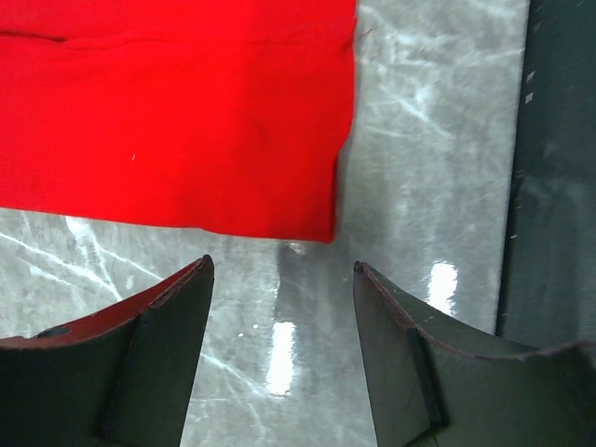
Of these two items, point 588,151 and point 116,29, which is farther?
point 116,29

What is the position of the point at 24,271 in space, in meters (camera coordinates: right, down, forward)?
(-0.187, 0.031, 0.248)

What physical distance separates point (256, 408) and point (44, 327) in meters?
0.15

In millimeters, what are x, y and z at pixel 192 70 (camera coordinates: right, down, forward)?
(-65, -97, 226)

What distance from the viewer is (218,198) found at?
0.22 m

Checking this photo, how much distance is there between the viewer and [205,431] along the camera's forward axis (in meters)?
0.22

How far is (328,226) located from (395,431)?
0.13m

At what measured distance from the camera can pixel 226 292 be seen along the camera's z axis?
0.22m

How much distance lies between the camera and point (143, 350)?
0.278 feet

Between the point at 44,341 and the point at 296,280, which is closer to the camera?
the point at 44,341

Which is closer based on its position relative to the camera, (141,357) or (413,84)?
(141,357)

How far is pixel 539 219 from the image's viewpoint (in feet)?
0.61

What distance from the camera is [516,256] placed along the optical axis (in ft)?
0.62

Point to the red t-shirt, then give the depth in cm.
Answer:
(186, 112), 22.7 cm

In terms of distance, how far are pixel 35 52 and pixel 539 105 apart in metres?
0.32

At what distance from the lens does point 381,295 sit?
105 millimetres

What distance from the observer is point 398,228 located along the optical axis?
203mm

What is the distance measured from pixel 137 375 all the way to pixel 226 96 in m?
0.18
